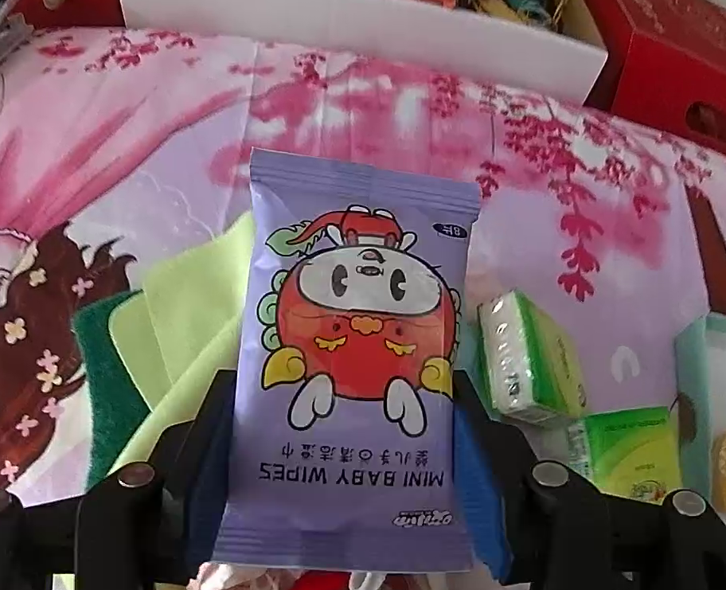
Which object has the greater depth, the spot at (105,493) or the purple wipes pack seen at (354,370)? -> purple wipes pack seen at (354,370)
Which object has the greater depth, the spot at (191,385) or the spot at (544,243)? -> spot at (544,243)
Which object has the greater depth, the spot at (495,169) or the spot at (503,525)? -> spot at (495,169)
